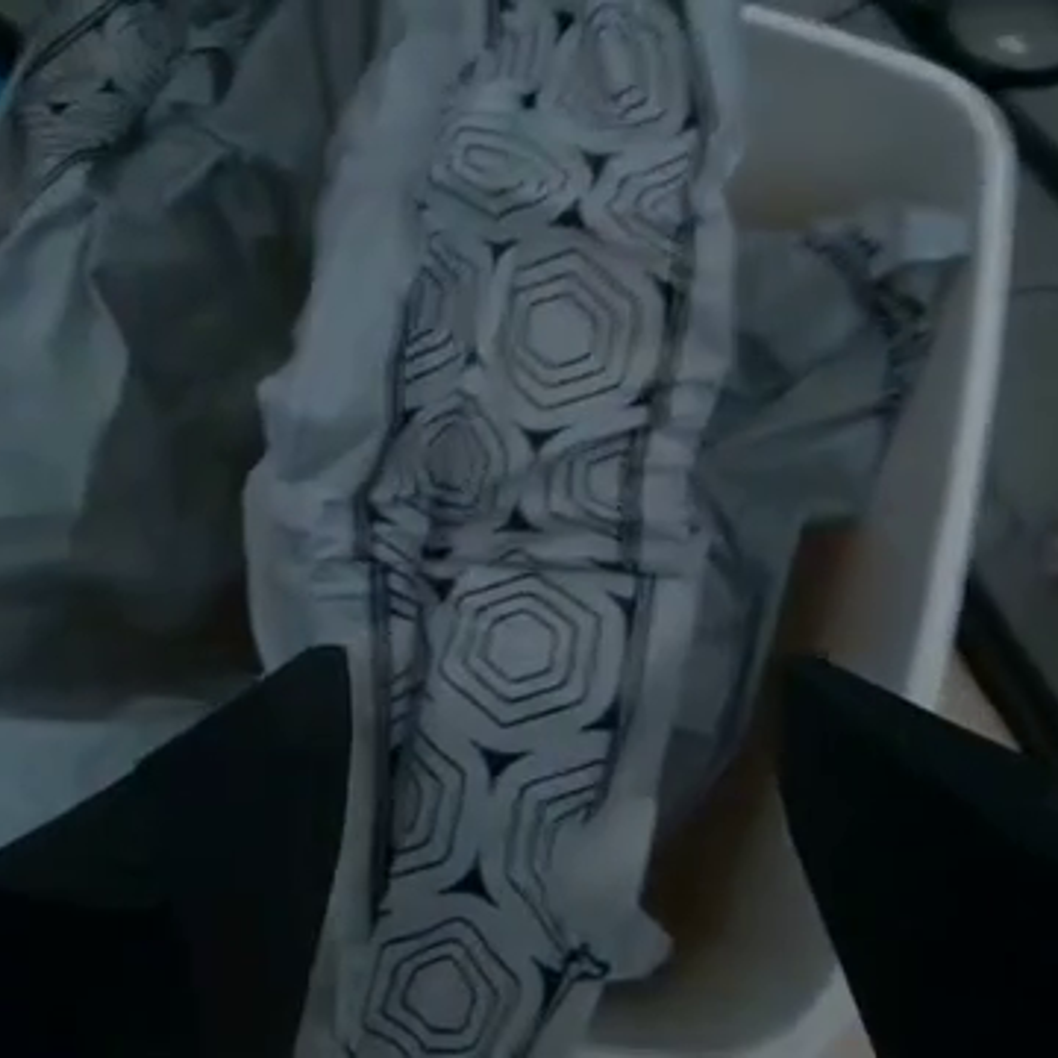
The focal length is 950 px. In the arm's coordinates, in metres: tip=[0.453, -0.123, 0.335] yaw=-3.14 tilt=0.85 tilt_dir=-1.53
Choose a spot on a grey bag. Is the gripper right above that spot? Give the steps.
Grey bag: pixel (527, 559)
Where the gripper would land: (551, 712)
Offset right in the image ≈ -0.002 m
Offset up in the image ≈ 0.018 m
Image right, in the arm's axes = (cos(yaw), sin(yaw)) = (cos(-3.14), sin(-3.14)) = (-1.000, -0.002)
Image up, in the arm's axes = (-sin(yaw), cos(yaw)) = (0.002, -1.000)
Move = offset right * image right + offset up * image up = -0.002 * (-1.000, -0.002) + 0.018 * (0.002, -1.000) = (0.002, -0.018) m
Target = tip + move = (0.453, -0.123) + (0.002, -0.018) = (0.455, -0.141) m
Length of the move = sqrt(0.002^2 + (-0.018)^2) = 0.018 m
Lined up (within 0.02 m)? 0.018 < 0.02, so yes
